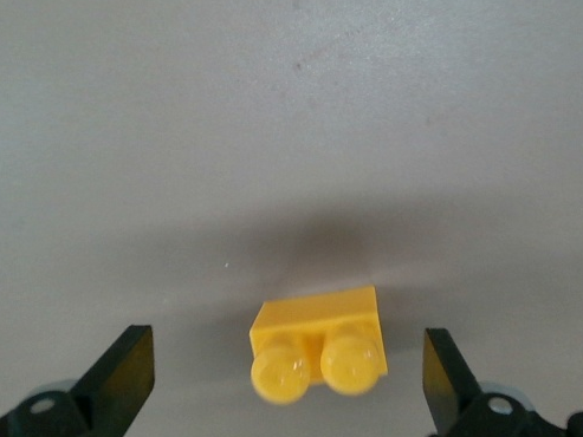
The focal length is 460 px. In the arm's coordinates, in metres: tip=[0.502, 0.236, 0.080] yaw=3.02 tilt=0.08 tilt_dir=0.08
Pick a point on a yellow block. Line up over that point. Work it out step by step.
Yellow block: pixel (313, 339)
Where the gripper would land: (312, 262)
Error right in the picture ≈ 0.003 m
Error up in the picture ≈ -0.025 m
Picture right, in the arm's axes = (cos(yaw), sin(yaw)) = (cos(3.02), sin(3.02)) = (-0.993, 0.121)
Picture up, in the arm's axes = (-sin(yaw), cos(yaw)) = (-0.121, -0.993)
Move = error right · picture right + error up · picture up = 0.003 · (-0.993, 0.121) + (-0.025) · (-0.121, -0.993) = (0.000, 0.025) m
Target = tip + move = (0.502, 0.236) + (0.000, 0.025) = (0.502, 0.261) m
Distance to move = √(0.000² + 0.025²) = 0.025 m
Already lined up (within 0.02 m)? 0.025 ≥ 0.02, so no
